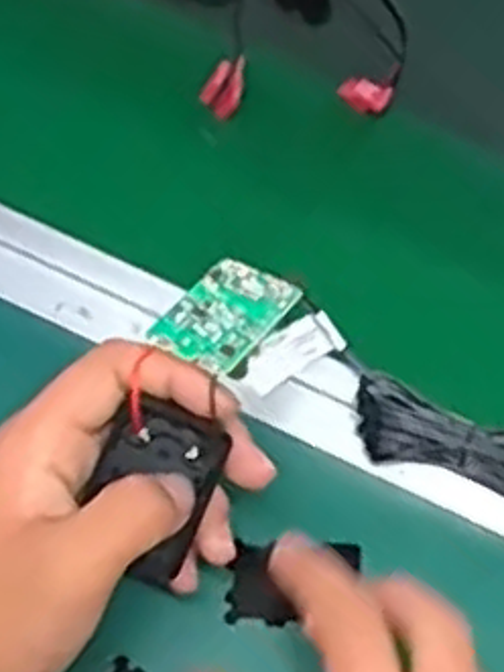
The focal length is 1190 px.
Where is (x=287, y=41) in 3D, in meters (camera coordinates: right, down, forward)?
(0.019, -0.159, 0.637)

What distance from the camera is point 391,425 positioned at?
0.489 m

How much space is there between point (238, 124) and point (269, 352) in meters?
0.209

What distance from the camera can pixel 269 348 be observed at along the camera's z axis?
50.4cm

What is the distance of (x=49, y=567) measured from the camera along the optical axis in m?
0.380

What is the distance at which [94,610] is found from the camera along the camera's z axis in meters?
0.388

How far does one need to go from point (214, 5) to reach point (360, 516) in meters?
0.286

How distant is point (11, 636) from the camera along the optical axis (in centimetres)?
37.9

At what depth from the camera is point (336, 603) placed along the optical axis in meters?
0.388

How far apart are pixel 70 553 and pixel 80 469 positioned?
0.116ft

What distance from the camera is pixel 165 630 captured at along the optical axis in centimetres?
46.0

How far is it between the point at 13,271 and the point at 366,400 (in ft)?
0.556

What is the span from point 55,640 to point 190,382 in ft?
0.306

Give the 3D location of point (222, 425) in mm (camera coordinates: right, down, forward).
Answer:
(-10, 31, 414)

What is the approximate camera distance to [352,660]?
37.4 cm

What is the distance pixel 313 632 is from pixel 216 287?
0.126 metres

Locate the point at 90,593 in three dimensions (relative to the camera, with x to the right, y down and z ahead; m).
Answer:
(-0.051, 0.082, 0.385)

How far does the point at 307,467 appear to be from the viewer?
55.3cm
